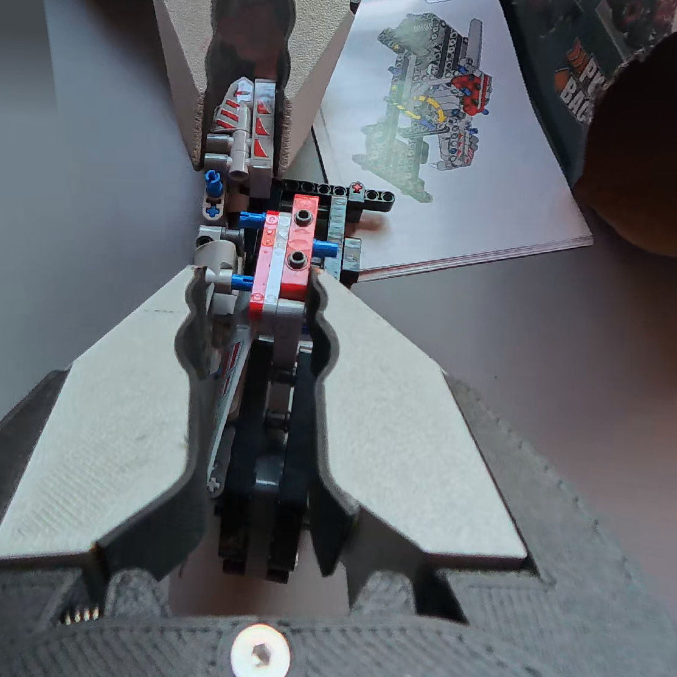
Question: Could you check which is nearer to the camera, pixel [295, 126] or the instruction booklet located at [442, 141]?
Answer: Pixel [295, 126]

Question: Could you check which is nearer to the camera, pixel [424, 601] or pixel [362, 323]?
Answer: Pixel [424, 601]

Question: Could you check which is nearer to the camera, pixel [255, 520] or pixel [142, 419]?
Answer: Pixel [142, 419]

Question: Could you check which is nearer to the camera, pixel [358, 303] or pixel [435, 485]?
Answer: Pixel [435, 485]

